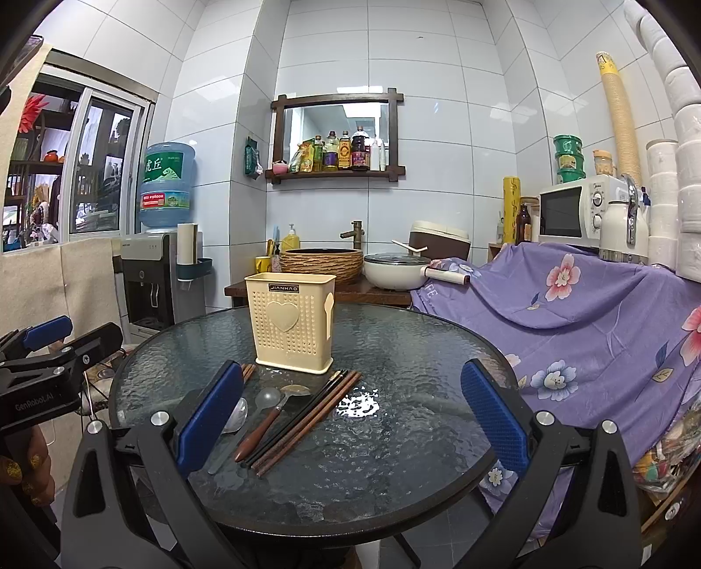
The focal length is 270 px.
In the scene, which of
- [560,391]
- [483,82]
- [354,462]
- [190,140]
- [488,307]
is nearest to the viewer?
[354,462]

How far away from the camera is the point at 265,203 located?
1472 mm

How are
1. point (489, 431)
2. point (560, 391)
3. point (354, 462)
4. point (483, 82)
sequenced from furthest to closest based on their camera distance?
point (483, 82) > point (560, 391) > point (354, 462) > point (489, 431)

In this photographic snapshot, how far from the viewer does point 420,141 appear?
132.5cm

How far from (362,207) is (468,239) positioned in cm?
58.1

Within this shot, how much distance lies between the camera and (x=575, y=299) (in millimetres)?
570

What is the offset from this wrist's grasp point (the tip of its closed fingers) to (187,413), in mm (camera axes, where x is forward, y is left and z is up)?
(-61, 54, -6)

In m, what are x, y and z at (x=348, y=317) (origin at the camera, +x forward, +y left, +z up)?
(0.746, 0.004, -0.096)

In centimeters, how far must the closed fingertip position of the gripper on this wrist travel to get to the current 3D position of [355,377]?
30.6

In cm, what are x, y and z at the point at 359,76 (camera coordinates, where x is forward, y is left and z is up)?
(128.1, -5.3, 124.4)

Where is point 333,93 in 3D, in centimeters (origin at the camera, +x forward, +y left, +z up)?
(132.2, 10.2, 112.7)

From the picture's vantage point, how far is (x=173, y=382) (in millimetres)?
351

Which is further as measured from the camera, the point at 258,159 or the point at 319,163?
the point at 319,163

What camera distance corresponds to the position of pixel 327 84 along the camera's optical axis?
1.312 m

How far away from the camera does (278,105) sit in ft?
4.378

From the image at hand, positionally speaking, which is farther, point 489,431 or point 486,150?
point 486,150

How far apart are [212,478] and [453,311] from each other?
89.2 cm

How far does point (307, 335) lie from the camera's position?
41.9 centimetres

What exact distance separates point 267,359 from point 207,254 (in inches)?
36.28

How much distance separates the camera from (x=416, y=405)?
339 millimetres

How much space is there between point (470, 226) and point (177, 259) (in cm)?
145.9

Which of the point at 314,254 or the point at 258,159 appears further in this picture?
the point at 258,159

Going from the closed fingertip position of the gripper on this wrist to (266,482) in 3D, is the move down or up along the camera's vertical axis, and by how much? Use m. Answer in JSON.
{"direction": "down", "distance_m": 0.157}

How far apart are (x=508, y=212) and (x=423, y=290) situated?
662mm

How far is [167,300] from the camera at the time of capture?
926 millimetres

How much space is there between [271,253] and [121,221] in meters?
0.857

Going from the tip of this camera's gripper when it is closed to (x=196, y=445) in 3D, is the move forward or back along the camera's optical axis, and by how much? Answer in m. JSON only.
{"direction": "back", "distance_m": 0.065}
